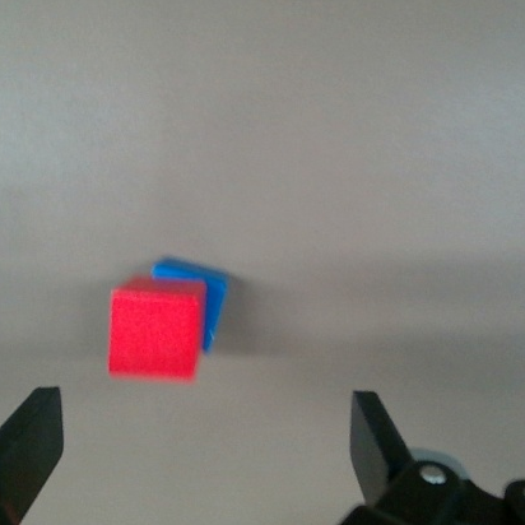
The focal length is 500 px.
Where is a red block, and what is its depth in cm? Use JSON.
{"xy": [157, 314], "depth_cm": 27.9}
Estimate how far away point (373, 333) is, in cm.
37.0
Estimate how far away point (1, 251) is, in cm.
37.1
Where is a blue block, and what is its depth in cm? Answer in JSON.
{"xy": [166, 269], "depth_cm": 33.7}
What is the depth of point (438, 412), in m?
0.37
